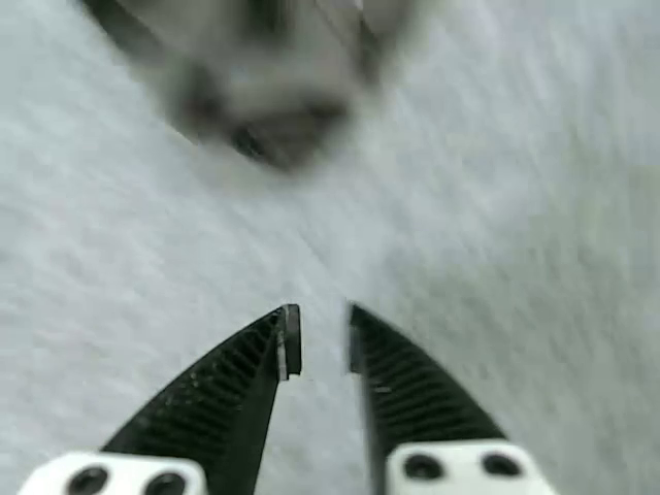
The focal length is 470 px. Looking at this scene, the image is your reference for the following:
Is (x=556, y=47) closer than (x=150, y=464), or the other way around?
(x=150, y=464)

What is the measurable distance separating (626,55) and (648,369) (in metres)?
0.12

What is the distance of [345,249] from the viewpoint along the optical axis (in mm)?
179

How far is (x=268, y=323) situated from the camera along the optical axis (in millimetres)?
122

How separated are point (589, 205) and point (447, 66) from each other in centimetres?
7.4

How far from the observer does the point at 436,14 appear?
0.17m

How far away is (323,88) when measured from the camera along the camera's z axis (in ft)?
0.55

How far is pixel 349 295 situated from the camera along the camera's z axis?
0.18 m

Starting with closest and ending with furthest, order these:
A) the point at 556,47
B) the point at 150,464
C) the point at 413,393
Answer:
the point at 150,464 → the point at 413,393 → the point at 556,47

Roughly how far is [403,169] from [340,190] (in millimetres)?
25

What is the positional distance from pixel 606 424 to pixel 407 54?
0.16 meters

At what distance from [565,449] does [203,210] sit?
0.17 m

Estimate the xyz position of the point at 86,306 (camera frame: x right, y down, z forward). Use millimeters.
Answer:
(-90, 25, 184)

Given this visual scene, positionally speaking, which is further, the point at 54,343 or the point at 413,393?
the point at 54,343

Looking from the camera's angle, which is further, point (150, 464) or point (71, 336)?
point (71, 336)

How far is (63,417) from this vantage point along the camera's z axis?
0.615 ft

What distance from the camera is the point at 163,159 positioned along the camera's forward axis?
178 mm

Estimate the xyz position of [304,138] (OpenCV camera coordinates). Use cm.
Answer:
(-0.5, -3.9, 17.5)

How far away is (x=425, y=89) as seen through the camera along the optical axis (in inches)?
6.82

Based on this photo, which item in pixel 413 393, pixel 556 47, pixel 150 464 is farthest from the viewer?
pixel 556 47

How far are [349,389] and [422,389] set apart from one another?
3.67 inches

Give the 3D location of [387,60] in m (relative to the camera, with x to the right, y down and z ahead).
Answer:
(0.025, -0.067, 0.172)

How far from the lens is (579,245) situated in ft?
0.58
